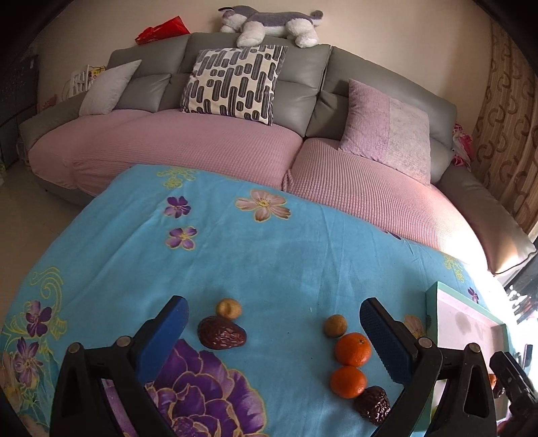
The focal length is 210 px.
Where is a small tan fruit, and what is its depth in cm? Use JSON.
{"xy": [228, 308], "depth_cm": 18.7}
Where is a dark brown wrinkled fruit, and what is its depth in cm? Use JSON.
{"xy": [219, 332], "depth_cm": 15.8}
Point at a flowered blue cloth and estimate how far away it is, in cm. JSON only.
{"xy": [202, 237], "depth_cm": 25.9}
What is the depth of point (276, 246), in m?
0.277
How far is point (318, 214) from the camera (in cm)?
34.2
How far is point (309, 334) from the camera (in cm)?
19.9
